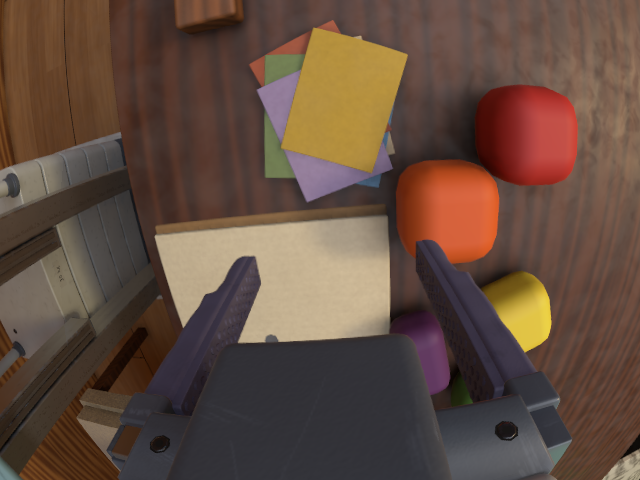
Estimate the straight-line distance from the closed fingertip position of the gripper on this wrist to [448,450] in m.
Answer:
0.124

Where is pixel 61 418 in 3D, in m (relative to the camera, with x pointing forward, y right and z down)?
(1.167, -1.332, 0.920)

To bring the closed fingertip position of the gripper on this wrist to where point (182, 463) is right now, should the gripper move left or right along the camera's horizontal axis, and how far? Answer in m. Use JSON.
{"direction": "left", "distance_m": 0.024}

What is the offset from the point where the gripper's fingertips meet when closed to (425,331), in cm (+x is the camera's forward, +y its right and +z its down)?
(15.8, 10.2, 8.4)

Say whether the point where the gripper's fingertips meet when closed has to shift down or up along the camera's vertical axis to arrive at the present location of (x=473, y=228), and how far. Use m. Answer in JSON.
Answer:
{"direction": "up", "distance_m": 0.021}

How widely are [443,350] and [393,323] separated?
0.213ft

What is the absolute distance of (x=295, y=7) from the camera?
0.261m

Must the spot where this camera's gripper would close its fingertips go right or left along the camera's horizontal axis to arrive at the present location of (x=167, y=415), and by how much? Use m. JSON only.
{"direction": "left", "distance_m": 0.042}

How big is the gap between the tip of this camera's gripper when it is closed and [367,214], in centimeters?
17.3

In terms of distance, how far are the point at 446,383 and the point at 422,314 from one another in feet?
0.309

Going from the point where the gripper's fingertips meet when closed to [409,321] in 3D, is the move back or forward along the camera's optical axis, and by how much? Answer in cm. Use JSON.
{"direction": "forward", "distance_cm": 17.8}

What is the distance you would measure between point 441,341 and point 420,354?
27 millimetres

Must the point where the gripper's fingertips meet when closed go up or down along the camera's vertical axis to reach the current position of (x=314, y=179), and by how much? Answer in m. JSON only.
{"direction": "up", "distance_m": 0.070}

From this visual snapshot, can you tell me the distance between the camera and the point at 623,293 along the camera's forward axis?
35.9 cm

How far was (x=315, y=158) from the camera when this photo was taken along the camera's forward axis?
0.307 meters

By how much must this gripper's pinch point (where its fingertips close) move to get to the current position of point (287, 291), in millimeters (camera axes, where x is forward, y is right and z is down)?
(193, -44, 45)

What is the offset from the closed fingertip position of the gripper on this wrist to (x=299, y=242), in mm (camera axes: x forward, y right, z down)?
(171, -29, -9)

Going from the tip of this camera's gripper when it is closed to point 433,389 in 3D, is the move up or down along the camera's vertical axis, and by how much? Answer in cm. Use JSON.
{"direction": "down", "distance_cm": 16.3}

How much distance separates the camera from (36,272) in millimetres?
539

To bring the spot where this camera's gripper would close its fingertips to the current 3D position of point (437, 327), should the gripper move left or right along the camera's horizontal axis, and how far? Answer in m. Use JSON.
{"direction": "right", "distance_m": 0.117}
